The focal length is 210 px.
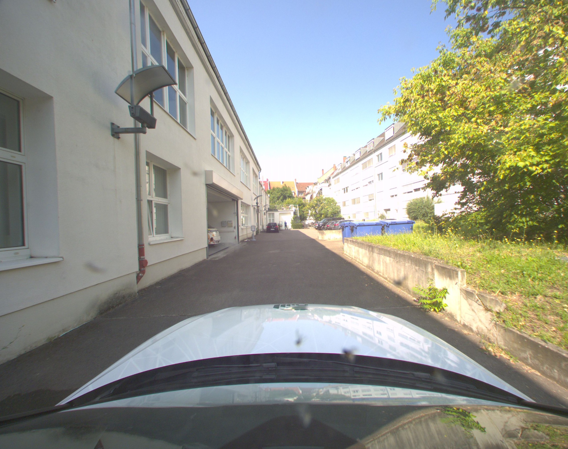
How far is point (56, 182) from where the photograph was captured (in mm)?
3090

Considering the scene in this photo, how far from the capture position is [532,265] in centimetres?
306

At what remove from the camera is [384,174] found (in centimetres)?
3323

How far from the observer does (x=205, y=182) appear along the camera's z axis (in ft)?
29.8

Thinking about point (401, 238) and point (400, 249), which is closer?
point (400, 249)

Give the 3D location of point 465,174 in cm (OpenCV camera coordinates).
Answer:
(504, -136, 603)

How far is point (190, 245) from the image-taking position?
7.43m

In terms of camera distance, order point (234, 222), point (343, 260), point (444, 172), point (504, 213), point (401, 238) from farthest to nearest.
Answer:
point (234, 222) > point (343, 260) > point (401, 238) > point (444, 172) > point (504, 213)

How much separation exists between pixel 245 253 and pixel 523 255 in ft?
32.0

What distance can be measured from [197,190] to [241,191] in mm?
8510

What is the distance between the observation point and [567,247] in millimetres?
3959

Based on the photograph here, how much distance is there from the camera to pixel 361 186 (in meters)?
41.2

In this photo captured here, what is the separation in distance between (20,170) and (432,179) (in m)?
9.19

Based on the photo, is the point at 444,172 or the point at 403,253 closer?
the point at 403,253

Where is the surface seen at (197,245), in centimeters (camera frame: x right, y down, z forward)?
(-342, 84, 801)

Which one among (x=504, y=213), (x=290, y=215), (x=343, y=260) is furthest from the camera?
(x=290, y=215)

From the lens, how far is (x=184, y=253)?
6992 millimetres

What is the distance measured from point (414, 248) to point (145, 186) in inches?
250

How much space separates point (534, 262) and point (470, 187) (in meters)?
4.20

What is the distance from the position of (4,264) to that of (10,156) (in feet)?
5.21

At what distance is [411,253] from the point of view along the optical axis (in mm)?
4535

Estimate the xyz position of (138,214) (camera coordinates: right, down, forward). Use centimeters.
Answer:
(-330, -19, 468)
